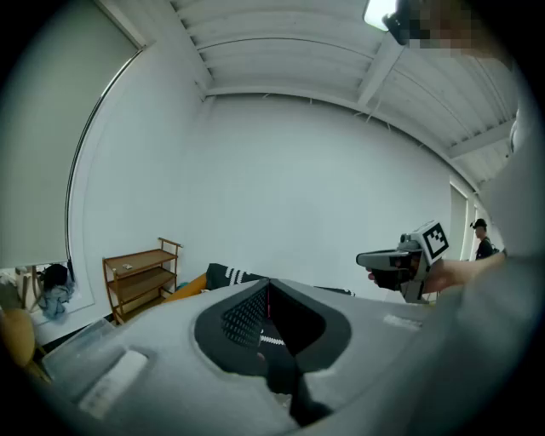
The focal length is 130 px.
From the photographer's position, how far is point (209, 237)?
1.32 metres

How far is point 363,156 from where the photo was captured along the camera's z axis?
127.8 centimetres

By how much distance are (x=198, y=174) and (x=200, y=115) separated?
966 millimetres

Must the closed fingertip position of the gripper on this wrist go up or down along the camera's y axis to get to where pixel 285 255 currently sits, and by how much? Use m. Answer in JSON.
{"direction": "down", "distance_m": 0.333}

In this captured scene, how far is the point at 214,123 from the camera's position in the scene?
4.591 feet

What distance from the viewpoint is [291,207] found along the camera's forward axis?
1.29m

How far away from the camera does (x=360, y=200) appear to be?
49.14 inches

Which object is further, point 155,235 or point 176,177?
point 176,177

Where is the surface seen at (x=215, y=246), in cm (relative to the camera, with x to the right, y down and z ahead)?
(-61.3, 32.3, 131.3)

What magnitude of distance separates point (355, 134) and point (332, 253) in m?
1.49

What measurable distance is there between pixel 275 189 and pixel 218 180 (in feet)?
2.13

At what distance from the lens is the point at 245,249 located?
129.2cm

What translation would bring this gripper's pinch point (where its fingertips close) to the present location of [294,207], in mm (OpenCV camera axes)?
(216, -151, 1182)

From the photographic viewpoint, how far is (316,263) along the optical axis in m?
1.23

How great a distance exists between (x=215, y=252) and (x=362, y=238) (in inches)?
62.96

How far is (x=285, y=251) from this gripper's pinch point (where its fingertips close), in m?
1.20

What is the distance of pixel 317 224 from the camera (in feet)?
4.15

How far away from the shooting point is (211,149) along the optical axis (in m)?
1.38

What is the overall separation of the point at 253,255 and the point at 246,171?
0.90 m

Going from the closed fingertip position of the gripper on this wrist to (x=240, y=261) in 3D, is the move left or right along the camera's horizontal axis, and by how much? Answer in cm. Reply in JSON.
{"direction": "left", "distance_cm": 34.0}

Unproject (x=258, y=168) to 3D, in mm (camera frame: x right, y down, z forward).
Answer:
(-149, -530, 1339)

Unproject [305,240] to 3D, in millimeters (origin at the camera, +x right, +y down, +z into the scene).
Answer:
(333, 239, 1261)

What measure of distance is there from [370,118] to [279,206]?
1840mm
